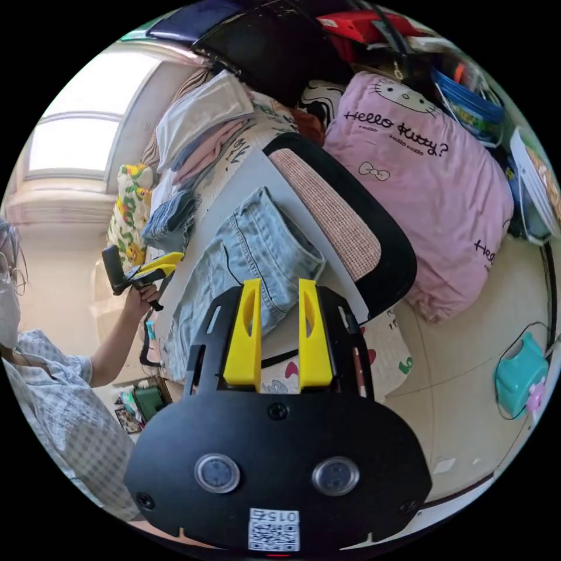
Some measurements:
In this photo, of the spot at <199, 296> and the spot at <163, 360>, the more distant one is the spot at <163, 360>.
Of the two, the spot at <361, 163> and the spot at <318, 370>, the one nearest the camera is the spot at <318, 370>.
Measured from the camera, the spot at <315, 163> is 24.5 centimetres away.
The direct distance between the spot at <199, 296> and the spot at <312, 239> works out to 32.8 centimetres.
The z-distance from the camera to the spot at <312, 239> is 22.5 centimetres.
